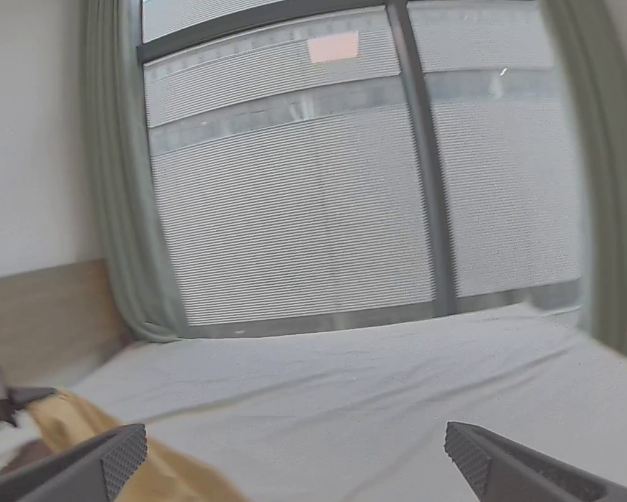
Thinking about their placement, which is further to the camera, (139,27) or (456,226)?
(139,27)

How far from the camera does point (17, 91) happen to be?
102.3cm

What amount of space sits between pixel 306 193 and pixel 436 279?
2.472 feet

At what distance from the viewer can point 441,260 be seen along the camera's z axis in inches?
55.72

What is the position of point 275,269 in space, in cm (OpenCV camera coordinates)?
(-18.8, 8.9, 159.7)

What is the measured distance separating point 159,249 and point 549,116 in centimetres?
202.9

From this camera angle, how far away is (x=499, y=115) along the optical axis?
1.349m

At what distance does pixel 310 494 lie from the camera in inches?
19.42

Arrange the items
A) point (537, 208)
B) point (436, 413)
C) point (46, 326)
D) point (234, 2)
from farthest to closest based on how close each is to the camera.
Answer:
point (234, 2) > point (537, 208) > point (46, 326) > point (436, 413)

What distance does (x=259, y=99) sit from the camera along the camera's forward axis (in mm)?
1542

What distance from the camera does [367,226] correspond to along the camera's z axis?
5.096ft

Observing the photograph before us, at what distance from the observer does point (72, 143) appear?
1.372 metres

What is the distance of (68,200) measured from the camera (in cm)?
130.7

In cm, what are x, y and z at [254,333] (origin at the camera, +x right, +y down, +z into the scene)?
(-30.5, 42.5, 162.1)

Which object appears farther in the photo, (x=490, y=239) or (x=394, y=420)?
(x=490, y=239)

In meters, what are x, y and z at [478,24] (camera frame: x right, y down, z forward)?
(0.843, -1.143, 1.340)

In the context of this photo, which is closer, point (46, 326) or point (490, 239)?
point (46, 326)

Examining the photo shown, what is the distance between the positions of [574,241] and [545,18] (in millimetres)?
1112

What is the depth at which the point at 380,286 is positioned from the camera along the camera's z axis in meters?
1.568

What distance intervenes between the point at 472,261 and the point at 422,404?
871 mm

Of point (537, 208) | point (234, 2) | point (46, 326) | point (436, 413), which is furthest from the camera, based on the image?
point (234, 2)

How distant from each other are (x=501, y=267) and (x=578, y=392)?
84.7cm

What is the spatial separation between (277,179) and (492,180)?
40.22 inches
